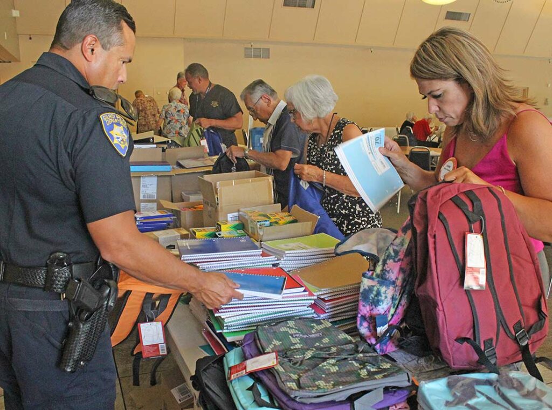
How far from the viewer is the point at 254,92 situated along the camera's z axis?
3.10 m

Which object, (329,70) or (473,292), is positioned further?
(329,70)

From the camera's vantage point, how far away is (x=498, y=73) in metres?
1.32

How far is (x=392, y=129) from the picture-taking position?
32.2ft

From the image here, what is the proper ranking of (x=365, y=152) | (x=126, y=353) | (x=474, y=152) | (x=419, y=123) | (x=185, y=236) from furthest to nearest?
(x=419, y=123) → (x=126, y=353) → (x=185, y=236) → (x=365, y=152) → (x=474, y=152)

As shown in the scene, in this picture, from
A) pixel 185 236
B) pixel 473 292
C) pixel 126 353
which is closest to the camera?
pixel 473 292

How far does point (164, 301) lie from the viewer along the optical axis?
1.62 metres

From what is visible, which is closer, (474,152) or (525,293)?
(525,293)

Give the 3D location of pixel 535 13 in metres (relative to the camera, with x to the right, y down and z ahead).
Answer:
(7.17, -5.31, 12.86)

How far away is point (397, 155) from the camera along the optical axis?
1.72 m

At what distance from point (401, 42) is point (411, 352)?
41.8 feet

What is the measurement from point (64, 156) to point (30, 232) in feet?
0.77

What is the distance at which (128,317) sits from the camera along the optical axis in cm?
164

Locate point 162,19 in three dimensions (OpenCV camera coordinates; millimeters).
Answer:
(-2472, -4045, 10117)

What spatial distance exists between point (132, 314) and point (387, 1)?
11683mm

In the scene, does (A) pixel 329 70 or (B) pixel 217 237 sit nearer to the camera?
(B) pixel 217 237

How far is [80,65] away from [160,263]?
21.9 inches

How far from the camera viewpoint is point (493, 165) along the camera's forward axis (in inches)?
52.1

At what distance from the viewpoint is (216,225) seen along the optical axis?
221 centimetres

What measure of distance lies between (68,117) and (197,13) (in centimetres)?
1018

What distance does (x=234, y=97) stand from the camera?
15.6 ft

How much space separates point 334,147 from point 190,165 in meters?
1.49

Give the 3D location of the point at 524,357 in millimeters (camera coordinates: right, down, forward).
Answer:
(578, 355, 1082)
